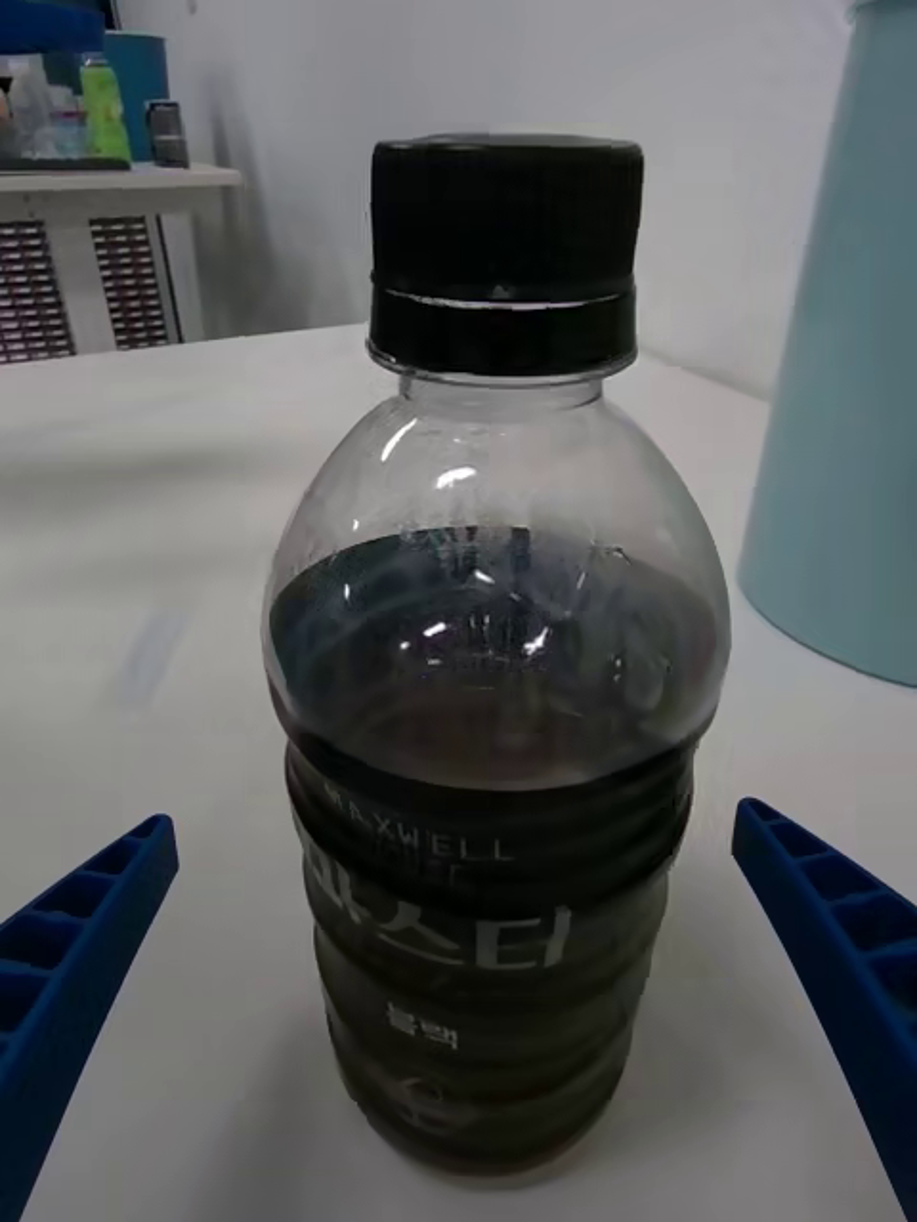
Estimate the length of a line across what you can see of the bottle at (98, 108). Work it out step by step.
Actual size ≈ 6.0 cm
Opposite edges: (86, 110), (120, 106)
Size in pixels = √((120 − 86)² + (110 − 106)²) = 34 px
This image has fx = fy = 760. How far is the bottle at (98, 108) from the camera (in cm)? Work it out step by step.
Depth = focal length × actual size / size in pixels = 760 × 6.0 / 34 = 134.1 cm
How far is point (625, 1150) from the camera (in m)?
0.159
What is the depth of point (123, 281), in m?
2.741
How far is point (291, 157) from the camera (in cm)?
140.7
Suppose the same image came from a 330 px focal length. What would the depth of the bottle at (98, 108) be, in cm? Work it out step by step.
Depth = focal length × actual size / size in pixels = 330 × 6.0 / 34 = 58.2 cm
